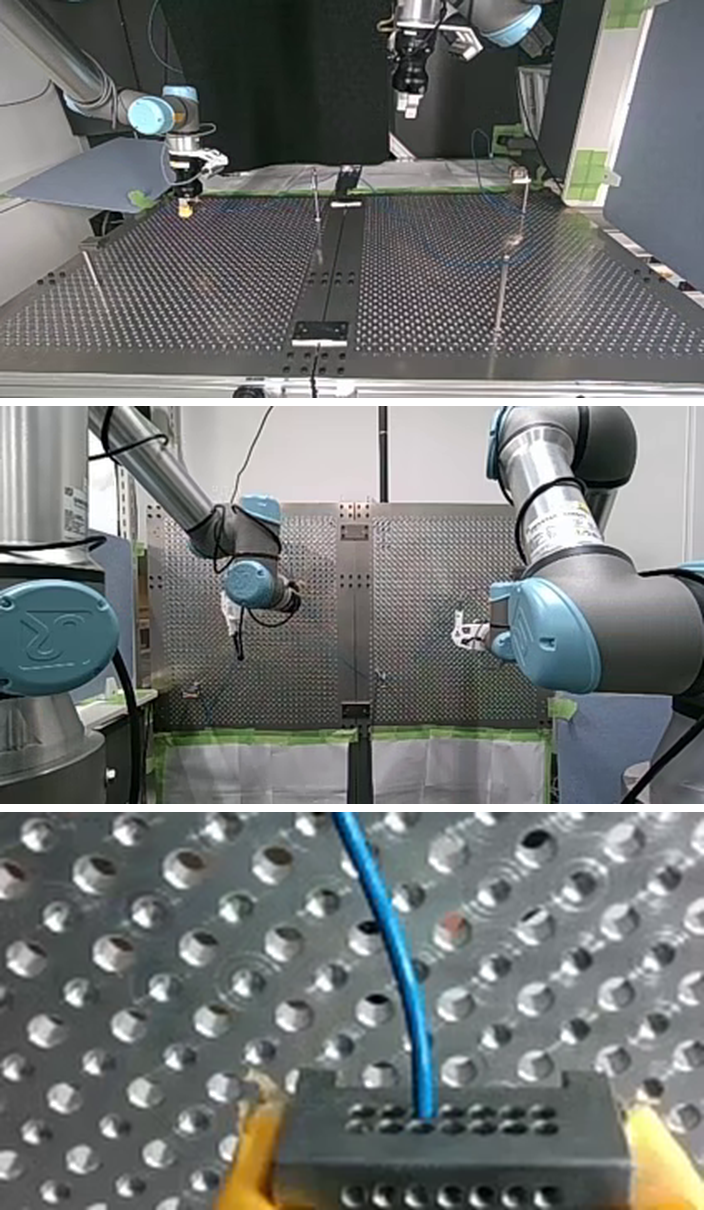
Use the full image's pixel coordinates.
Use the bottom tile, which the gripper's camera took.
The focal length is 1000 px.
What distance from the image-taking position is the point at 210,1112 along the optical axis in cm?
26.6

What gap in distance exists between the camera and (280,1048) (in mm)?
255

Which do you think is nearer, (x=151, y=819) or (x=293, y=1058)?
(x=151, y=819)

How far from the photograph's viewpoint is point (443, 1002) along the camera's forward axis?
249 millimetres

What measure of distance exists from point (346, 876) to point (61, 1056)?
0.087 m

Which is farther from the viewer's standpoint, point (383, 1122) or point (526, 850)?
point (526, 850)

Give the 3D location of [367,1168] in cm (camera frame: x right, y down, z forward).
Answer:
(0.2, 1.8, 11.4)

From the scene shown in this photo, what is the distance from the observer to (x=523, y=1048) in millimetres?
253

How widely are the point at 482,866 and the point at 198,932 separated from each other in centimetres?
7.0

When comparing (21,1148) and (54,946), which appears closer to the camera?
(54,946)

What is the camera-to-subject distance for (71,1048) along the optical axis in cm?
25.7

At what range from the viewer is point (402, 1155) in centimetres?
11.5

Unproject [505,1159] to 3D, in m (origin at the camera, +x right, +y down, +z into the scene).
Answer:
(0.018, 0.017, 0.113)

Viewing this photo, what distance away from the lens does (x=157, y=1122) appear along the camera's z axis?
0.268 meters

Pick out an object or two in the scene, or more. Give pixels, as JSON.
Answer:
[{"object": "blue cable", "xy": [369, 879]}]

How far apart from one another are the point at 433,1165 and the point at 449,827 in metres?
0.126

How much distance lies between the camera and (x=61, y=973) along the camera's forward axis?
0.807 ft

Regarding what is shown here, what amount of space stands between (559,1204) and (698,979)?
0.484 feet
